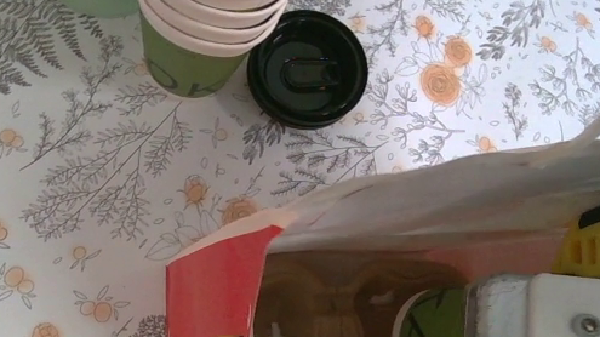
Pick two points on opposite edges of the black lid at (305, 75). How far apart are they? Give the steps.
Real size ≈ 9.1 cm
Endpoints: (270, 115), (348, 28)
Apparent size = √((348 - 270)² + (115 - 28)²) = 117 px
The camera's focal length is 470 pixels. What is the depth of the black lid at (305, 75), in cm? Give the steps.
Distance = focal length × real size / apparent size = 470 × 9.1 / 117 = 36.6 cm
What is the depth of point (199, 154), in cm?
35.2
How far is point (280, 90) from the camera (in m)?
0.362
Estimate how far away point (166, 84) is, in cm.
32.9
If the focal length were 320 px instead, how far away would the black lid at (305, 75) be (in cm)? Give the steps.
Distance = focal length × real size / apparent size = 320 × 9.1 / 117 = 24.9 cm
